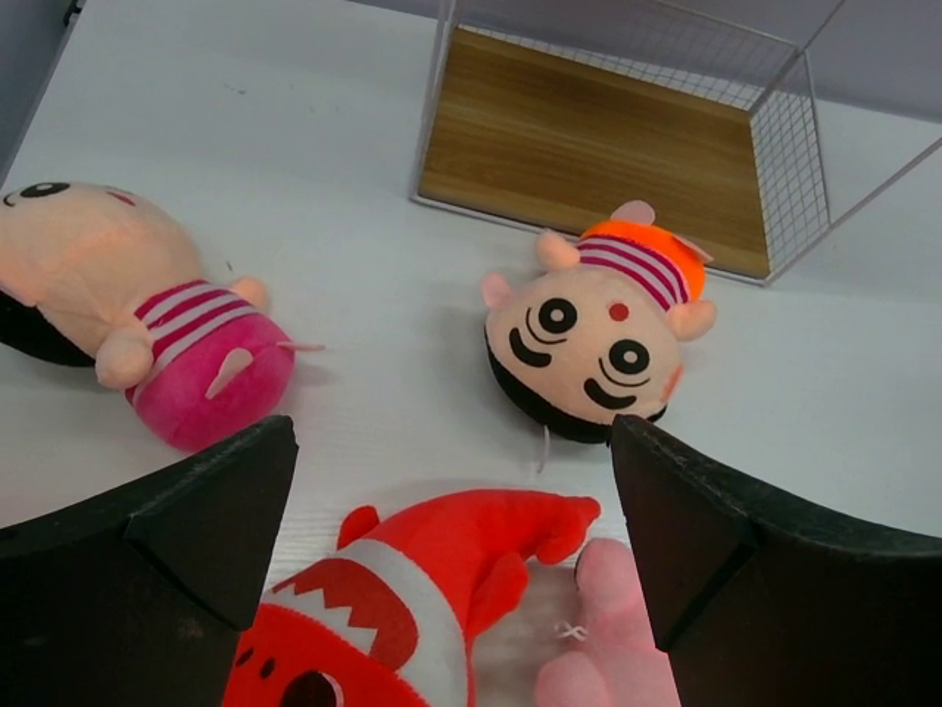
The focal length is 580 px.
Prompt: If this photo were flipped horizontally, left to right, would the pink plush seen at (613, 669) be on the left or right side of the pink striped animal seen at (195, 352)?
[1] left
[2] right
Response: 1

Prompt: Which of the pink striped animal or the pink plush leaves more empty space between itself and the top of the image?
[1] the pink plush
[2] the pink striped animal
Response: 1

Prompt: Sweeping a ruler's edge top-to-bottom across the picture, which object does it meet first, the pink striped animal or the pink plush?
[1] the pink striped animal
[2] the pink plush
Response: 1

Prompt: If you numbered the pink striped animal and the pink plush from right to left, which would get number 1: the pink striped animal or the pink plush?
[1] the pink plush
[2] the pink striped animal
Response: 1

